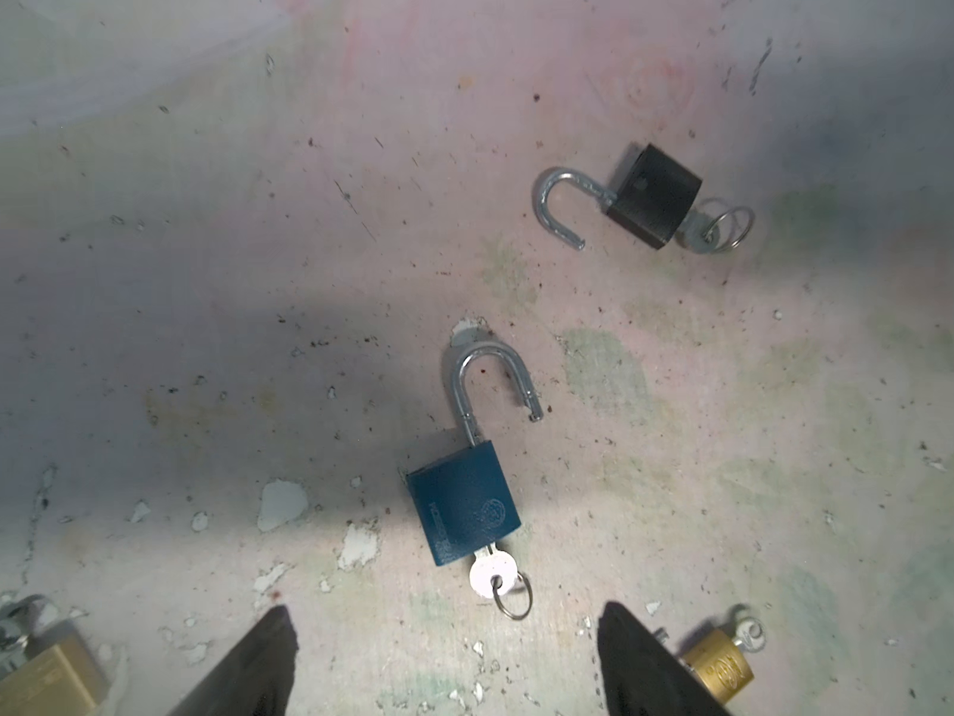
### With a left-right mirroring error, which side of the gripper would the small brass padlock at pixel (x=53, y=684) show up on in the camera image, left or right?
Right.

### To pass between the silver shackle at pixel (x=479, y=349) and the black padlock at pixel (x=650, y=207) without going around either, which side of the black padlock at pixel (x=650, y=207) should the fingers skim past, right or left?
Left.

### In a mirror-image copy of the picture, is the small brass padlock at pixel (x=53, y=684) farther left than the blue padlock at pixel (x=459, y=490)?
No.

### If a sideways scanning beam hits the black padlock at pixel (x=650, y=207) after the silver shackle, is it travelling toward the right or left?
Right.

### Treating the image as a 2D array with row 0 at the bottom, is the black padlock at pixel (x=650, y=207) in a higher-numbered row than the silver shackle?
Yes.

